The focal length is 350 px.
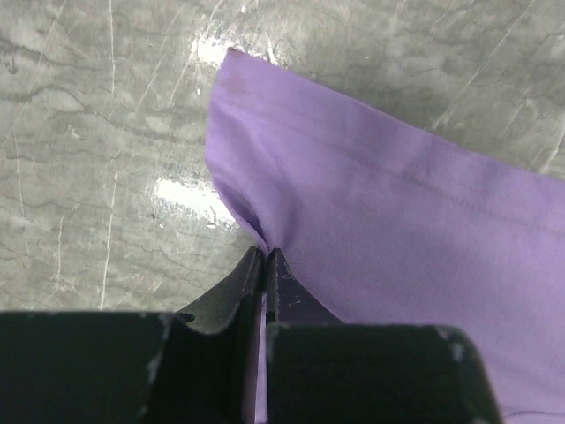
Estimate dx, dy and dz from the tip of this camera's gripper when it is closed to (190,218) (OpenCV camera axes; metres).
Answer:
(-0.034, -0.016, 0.001)

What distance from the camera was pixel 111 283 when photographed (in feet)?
0.538

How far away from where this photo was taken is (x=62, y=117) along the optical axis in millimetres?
140

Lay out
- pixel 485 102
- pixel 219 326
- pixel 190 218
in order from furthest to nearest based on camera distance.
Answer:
pixel 190 218 → pixel 485 102 → pixel 219 326

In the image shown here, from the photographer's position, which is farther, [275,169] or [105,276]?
[105,276]

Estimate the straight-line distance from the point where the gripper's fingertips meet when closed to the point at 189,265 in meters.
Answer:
0.038

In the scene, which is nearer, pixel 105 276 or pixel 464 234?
pixel 464 234

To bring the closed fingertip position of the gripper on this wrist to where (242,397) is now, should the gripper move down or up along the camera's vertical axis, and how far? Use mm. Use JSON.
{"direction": "down", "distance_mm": 18}

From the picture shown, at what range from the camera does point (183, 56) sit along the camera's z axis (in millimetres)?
130

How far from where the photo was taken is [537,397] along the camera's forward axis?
0.531 ft

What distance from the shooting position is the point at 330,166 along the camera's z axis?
0.137 metres

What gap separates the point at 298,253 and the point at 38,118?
4.80 inches

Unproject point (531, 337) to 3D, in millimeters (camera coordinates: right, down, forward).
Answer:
(112, 55, 153)

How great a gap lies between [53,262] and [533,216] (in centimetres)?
21.3

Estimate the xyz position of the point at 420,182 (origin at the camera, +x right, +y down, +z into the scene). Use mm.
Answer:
(55, -13, 136)

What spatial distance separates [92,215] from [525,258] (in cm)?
18.8

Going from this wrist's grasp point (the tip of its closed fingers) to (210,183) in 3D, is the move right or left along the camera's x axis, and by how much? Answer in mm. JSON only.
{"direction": "left", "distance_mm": 24}

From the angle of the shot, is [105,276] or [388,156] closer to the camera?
[388,156]

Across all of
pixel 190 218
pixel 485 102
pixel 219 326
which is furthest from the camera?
pixel 190 218

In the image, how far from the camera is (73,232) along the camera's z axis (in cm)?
15.7

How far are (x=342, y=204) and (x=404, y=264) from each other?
0.125 feet

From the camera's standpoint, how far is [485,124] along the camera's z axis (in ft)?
0.427

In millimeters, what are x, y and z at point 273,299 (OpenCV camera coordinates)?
(-2, 22, 91)

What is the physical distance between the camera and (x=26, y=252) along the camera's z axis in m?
0.162

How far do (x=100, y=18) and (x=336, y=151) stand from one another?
10.2 cm

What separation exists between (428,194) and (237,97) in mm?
84

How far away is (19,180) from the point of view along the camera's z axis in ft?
0.494
